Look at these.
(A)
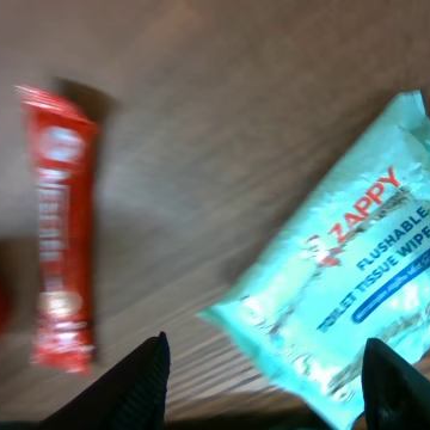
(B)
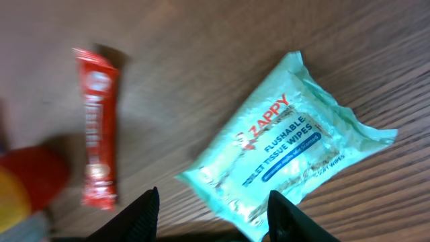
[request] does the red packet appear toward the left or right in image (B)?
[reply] left
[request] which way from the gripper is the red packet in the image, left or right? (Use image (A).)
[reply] left
